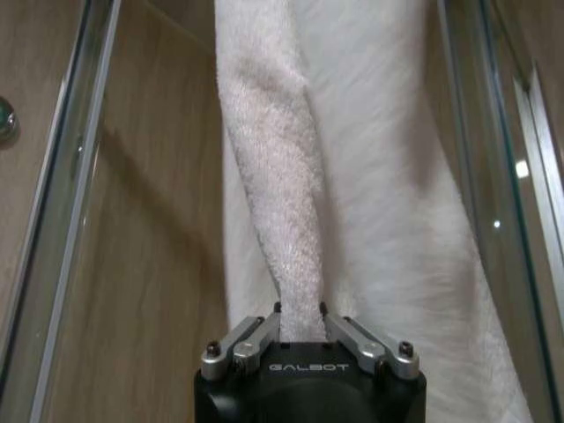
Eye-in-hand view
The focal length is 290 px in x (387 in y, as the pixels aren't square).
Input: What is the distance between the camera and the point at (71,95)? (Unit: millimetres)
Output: 443
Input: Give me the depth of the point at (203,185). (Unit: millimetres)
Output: 1002
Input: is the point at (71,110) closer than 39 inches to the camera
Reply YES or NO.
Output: YES
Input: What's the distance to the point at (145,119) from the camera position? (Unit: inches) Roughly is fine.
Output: 36
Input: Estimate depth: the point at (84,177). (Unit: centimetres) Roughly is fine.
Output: 42
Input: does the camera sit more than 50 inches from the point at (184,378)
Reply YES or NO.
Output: NO
